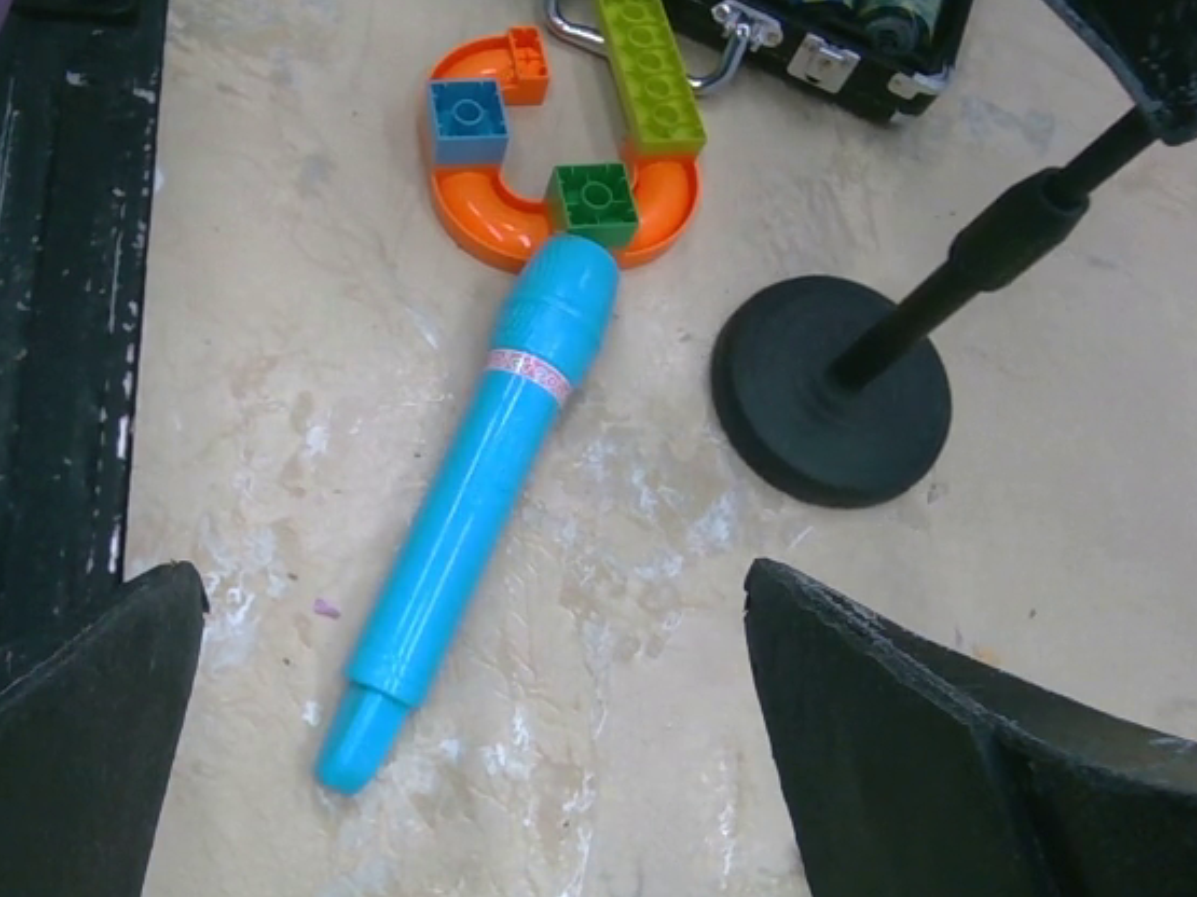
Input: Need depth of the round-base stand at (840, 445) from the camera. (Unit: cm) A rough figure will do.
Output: 40 cm.
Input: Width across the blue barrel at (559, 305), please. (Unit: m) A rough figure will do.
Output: 0.03 m.
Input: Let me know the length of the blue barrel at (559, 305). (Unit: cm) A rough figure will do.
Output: 23 cm.
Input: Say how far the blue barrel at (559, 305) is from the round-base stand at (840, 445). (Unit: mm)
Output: 137 mm.
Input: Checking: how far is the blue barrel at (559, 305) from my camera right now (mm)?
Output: 371 mm.
